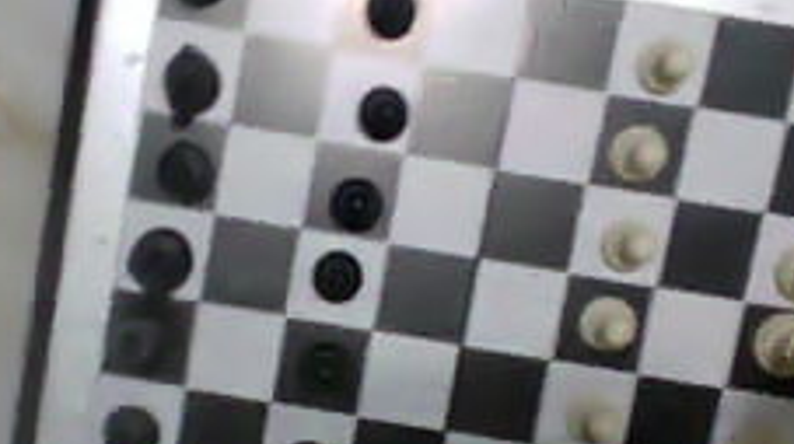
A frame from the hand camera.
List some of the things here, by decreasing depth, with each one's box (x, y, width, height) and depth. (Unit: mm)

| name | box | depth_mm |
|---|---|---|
| white chess piece | [577, 297, 60, 56] | 400 |
| black chess piece | [311, 252, 53, 52] | 397 |
| black chess piece | [126, 227, 66, 70] | 396 |
| black chess piece | [329, 178, 56, 56] | 394 |
| white chess piece | [609, 126, 63, 59] | 393 |
| black chess piece | [157, 140, 60, 66] | 392 |
| black chess piece | [357, 87, 52, 56] | 390 |
| white chess piece | [637, 38, 63, 56] | 389 |
| black chess piece | [161, 45, 59, 84] | 389 |

